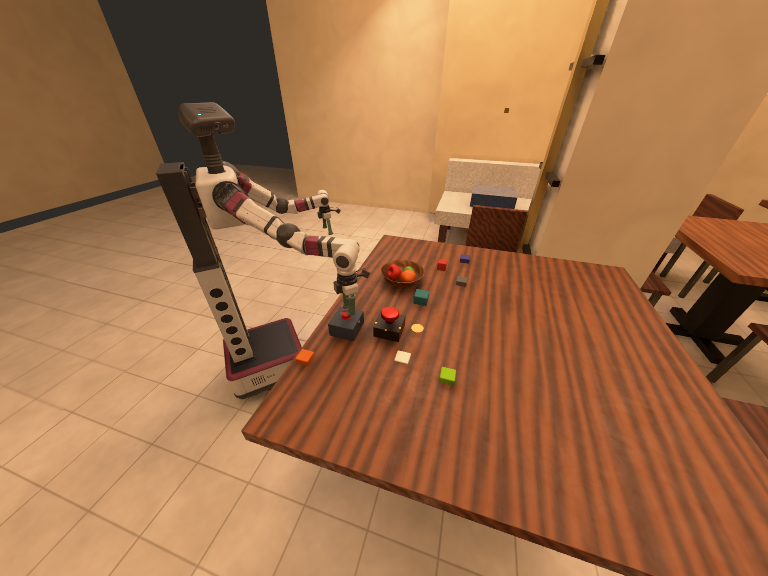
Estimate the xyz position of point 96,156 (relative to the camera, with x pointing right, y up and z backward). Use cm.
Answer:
(-474.9, 217.2, -467.4)

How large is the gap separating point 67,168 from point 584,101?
6654 millimetres

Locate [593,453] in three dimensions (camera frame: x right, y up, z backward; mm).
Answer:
(548, -433, -741)

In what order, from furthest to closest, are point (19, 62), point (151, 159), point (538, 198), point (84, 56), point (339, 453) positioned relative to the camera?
point (151, 159), point (84, 56), point (19, 62), point (538, 198), point (339, 453)

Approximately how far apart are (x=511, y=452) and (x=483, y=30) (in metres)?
3.614

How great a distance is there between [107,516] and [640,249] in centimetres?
301.3

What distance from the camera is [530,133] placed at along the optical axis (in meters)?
3.090

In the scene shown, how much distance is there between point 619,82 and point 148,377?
306.9 centimetres

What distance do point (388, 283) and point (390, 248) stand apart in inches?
14.49

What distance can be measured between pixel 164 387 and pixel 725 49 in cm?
326.7

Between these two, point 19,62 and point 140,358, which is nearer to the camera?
point 140,358

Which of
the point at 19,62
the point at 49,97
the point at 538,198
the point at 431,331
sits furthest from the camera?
the point at 49,97

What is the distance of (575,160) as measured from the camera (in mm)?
1525

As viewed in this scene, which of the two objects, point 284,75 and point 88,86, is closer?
point 284,75

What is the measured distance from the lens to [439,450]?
2.439 ft

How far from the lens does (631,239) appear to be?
1.654 m

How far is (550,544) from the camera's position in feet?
2.002

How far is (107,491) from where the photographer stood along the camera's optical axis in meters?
1.310

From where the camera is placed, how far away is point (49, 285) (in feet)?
8.684

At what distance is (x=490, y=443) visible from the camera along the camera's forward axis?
0.759 meters

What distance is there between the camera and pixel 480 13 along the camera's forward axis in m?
2.694

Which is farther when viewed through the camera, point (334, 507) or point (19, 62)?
point (19, 62)

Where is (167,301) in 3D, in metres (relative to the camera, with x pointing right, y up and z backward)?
(-1.887, -0.118, -2.466)
